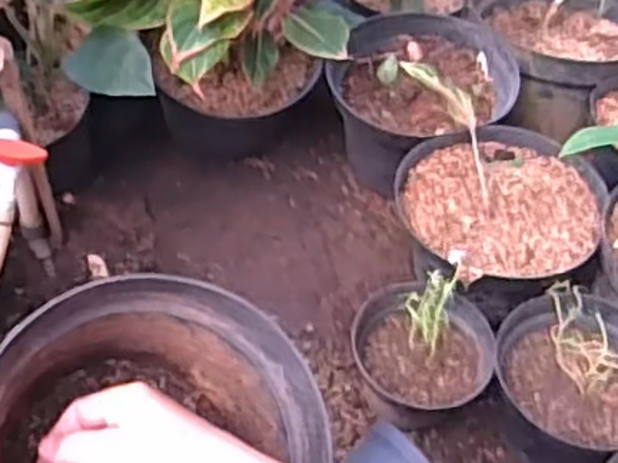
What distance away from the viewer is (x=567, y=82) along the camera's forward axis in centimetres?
119.7

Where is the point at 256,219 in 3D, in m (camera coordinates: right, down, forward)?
(-0.072, -0.017, 1.199)

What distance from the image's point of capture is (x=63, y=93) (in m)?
1.105

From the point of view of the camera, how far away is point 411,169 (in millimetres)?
1066

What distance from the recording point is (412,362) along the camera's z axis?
0.942 meters

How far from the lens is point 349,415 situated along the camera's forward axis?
0.978m

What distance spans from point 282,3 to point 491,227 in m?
0.386

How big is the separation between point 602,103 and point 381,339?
474 mm

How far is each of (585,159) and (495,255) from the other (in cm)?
21.2

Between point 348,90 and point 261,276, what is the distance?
28.3 cm

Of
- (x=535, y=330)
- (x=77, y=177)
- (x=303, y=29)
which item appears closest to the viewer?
(x=535, y=330)

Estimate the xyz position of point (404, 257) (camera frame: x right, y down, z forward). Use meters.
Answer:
(0.126, 0.035, 1.162)

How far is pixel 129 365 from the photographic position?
20.03 inches

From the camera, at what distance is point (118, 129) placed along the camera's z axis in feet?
4.099

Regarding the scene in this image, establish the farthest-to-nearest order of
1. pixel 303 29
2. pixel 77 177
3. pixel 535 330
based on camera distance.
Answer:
pixel 77 177, pixel 303 29, pixel 535 330

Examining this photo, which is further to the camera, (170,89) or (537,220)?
(170,89)

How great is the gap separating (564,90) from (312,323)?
1.611 feet

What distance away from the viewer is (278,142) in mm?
1301

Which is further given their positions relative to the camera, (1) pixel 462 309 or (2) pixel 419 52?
(2) pixel 419 52

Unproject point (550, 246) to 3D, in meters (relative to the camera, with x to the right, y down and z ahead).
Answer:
(0.270, 0.017, 0.988)

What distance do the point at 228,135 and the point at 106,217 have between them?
23.8 centimetres

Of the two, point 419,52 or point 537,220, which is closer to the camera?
point 537,220

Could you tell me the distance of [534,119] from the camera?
1.266m
